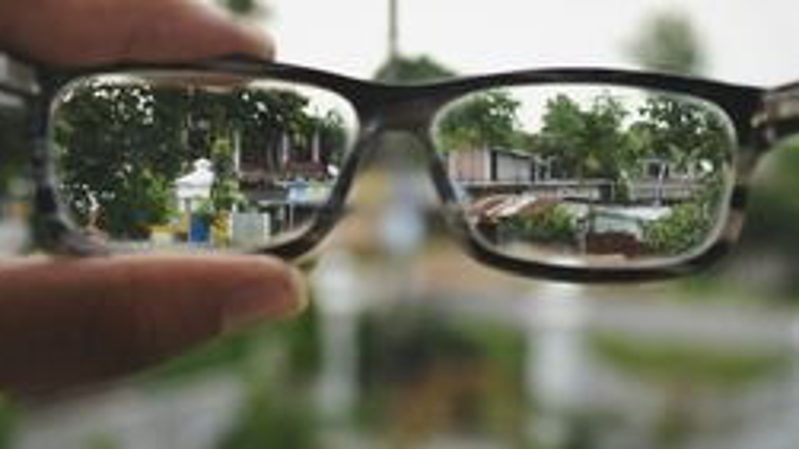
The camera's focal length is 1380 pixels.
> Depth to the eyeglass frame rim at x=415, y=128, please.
10.0 in.
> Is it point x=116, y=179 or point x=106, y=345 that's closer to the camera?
Point x=106, y=345.
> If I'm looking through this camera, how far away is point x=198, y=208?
9.4 in.
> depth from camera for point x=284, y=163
9.7 in.
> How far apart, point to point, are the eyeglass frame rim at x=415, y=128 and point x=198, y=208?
1.7 in.
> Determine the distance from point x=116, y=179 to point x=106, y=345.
1.5 in.
